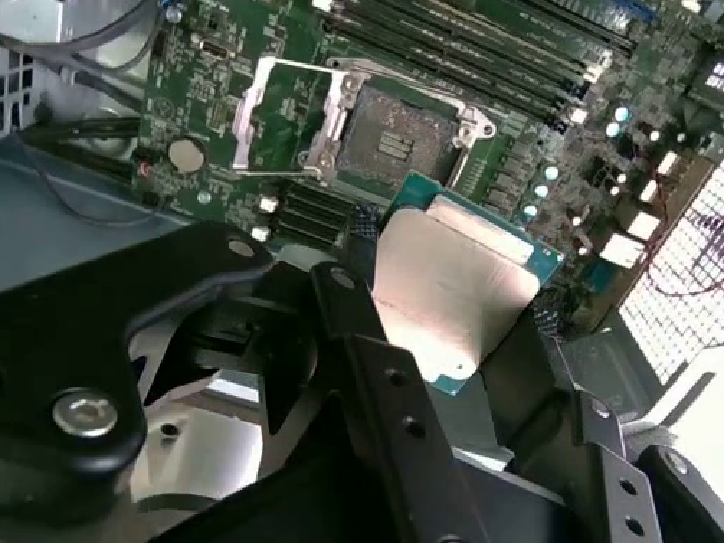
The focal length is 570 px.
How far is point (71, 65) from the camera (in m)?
0.326
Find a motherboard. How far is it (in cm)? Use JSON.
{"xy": [297, 98], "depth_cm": 32.4}
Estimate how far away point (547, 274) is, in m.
0.144
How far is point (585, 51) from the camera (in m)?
0.307
